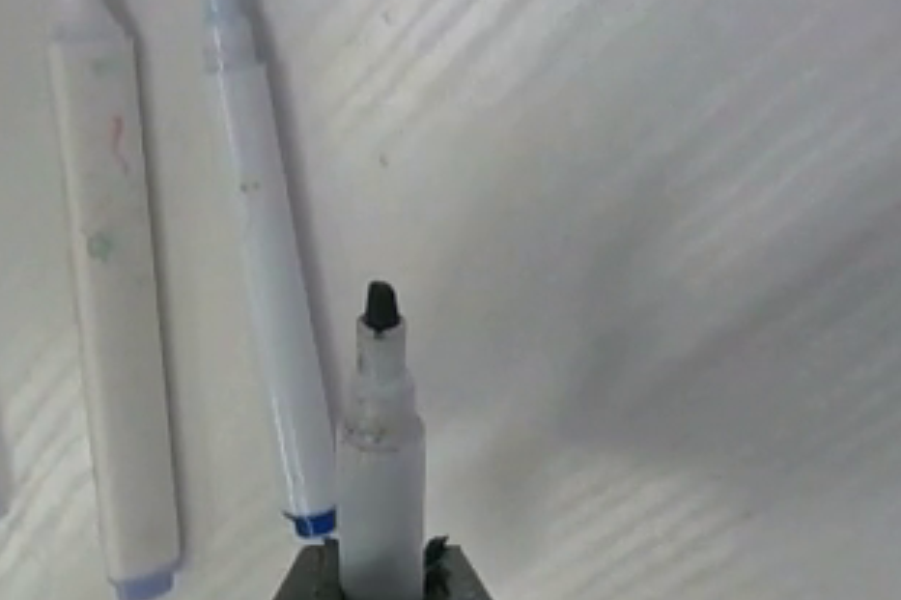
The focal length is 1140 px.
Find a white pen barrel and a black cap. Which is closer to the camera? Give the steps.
White pen barrel: pixel (91, 68), depth ≈ 15.8 cm
Black cap: pixel (380, 300), depth ≈ 10.7 cm
Depths: 10.7 < 15.8
Closer: black cap
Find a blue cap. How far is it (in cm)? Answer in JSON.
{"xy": [134, 589], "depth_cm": 19.1}
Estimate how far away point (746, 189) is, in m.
0.140
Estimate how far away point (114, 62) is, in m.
0.159
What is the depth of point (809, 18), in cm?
13.1
